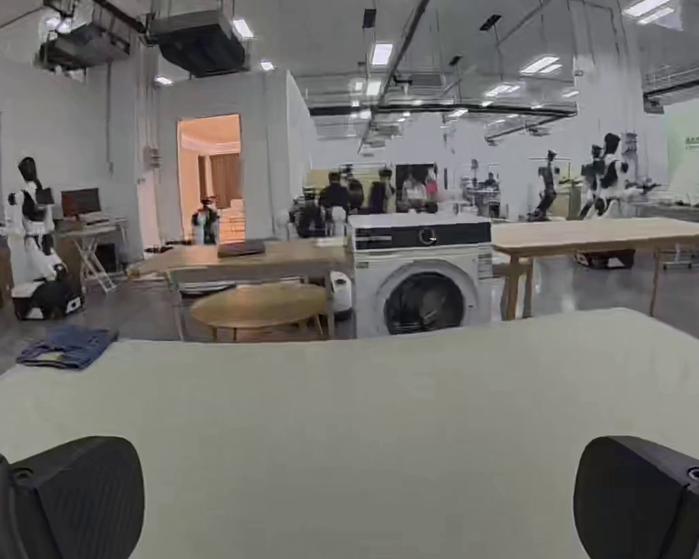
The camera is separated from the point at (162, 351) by 104 cm.
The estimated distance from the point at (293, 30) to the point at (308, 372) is 921 cm.
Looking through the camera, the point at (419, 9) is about 464 cm away.
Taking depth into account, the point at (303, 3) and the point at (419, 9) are 344 cm apart.
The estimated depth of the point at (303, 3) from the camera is 671 cm.
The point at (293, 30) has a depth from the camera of 777 cm.
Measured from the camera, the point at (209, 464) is 57 cm away.
